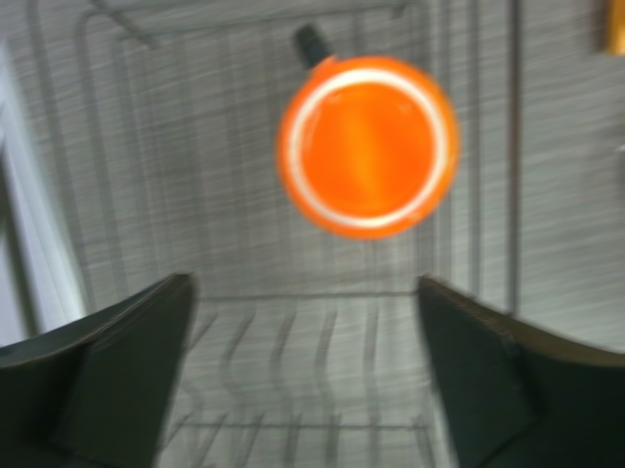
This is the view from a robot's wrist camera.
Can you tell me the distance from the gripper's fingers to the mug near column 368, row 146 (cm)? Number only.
6.9
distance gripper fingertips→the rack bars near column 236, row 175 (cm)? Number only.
16.3
